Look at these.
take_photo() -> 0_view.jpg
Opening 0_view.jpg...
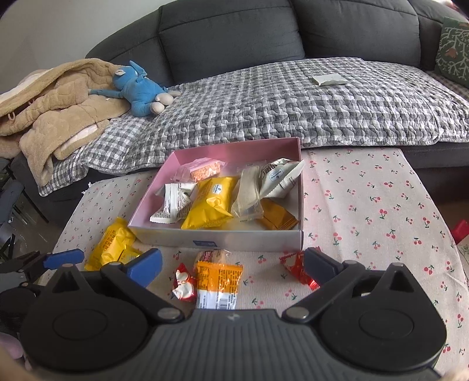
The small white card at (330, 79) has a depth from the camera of 43.8 cm.
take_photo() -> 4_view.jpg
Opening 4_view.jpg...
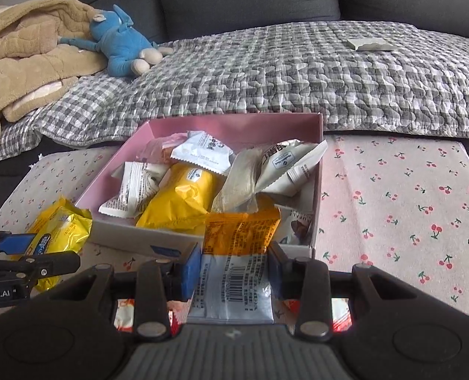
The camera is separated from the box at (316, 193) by 22.7 cm.
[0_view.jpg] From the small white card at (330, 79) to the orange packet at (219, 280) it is 50.6 cm.
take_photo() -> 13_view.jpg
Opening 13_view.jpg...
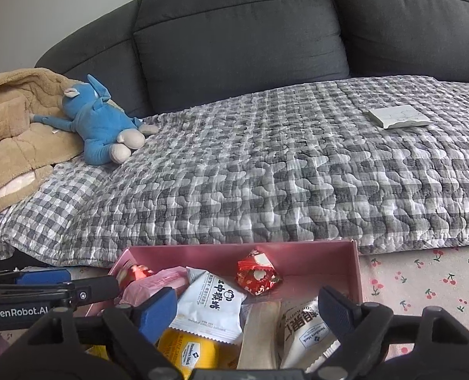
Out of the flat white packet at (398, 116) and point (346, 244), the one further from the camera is the flat white packet at (398, 116).
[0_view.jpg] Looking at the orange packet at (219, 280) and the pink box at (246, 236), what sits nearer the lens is the orange packet.
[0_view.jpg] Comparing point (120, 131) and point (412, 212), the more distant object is point (120, 131).
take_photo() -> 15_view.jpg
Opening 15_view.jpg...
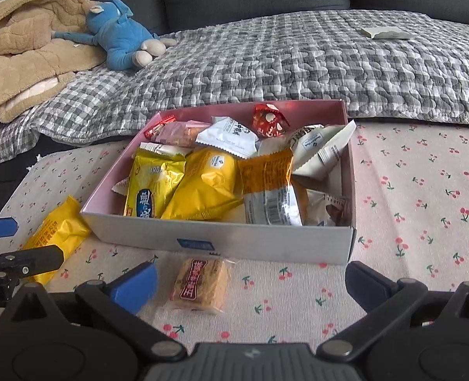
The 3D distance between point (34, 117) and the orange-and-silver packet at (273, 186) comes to 63.3 cm.
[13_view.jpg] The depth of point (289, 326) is 18.1 cm.
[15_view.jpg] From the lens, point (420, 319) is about 6.9 cm away.
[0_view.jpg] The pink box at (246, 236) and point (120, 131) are 56.7 cm apart.
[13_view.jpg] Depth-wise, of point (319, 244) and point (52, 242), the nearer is point (319, 244).
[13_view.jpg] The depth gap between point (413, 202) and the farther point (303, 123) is 18.3 cm.
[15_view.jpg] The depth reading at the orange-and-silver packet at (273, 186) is 22.4 cm.
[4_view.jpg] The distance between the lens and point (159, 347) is 4.9 cm.
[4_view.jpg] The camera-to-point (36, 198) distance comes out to 39.1 cm.
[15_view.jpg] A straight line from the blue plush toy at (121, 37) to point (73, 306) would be 76.0 cm long.
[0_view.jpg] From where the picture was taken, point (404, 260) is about 20.4 cm away.
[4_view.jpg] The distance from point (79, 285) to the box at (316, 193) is 19.5 cm.
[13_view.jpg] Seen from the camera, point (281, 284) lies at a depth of 27.0 cm.
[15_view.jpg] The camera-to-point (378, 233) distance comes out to 22.8 cm.
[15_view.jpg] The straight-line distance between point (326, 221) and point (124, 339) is 18.4 cm.
